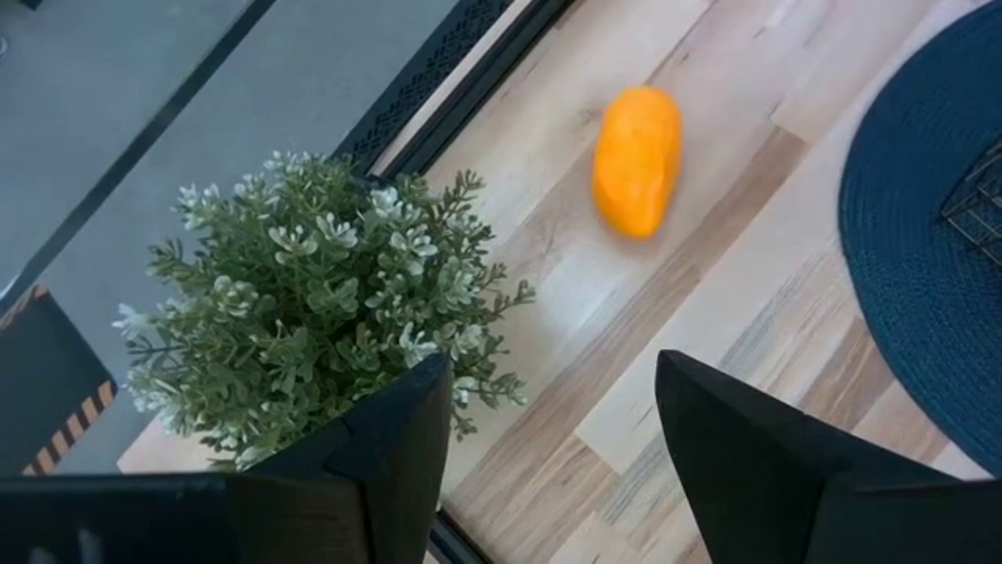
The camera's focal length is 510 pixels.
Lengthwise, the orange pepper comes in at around 0.11 meters.
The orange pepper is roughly 0.06 meters across.
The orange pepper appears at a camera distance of 0.34 meters.
